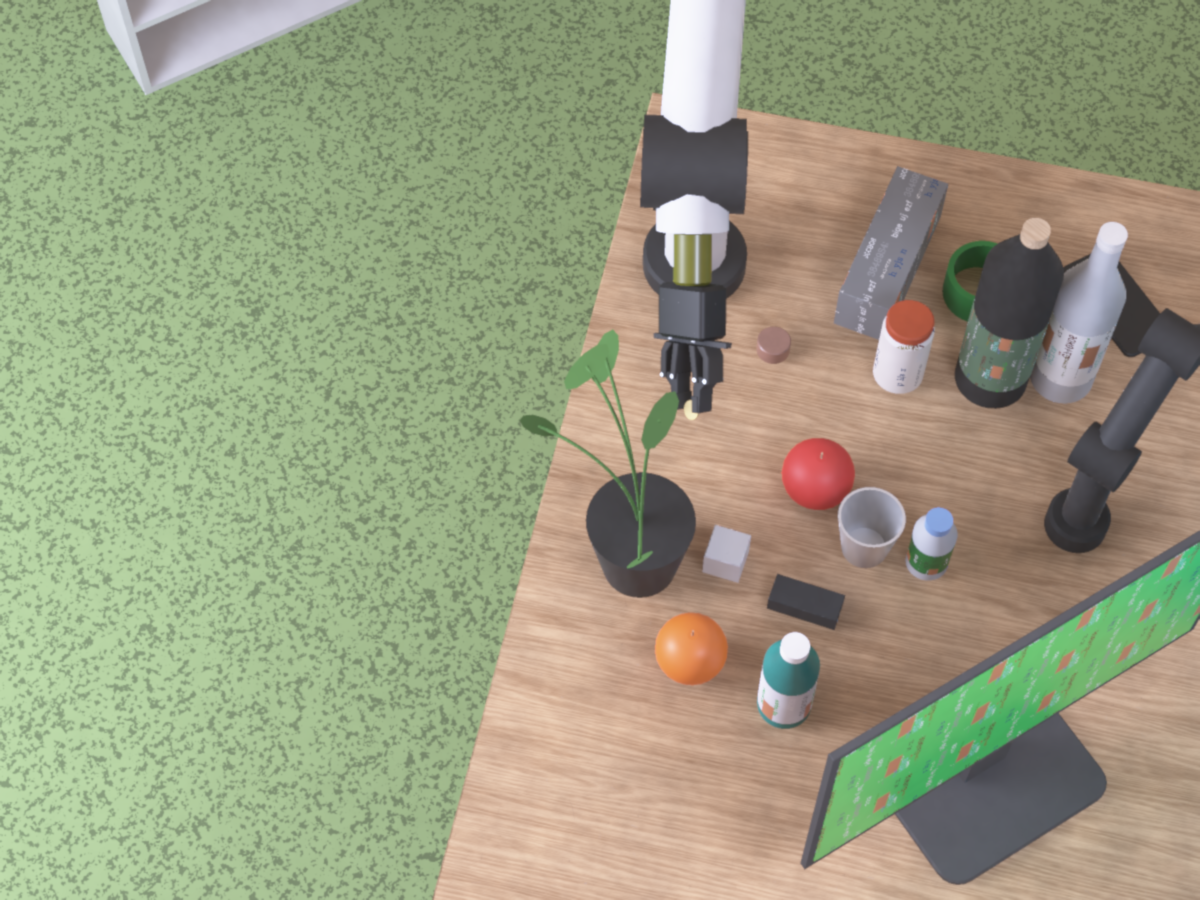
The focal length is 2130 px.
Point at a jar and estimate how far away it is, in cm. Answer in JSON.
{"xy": [904, 346], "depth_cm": 246.0}
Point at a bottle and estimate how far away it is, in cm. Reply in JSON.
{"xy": [1009, 317], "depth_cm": 237.0}
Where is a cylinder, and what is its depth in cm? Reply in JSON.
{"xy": [773, 345], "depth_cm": 255.9}
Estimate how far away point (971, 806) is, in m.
2.29
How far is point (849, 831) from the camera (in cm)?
213.7
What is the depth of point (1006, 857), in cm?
226.8
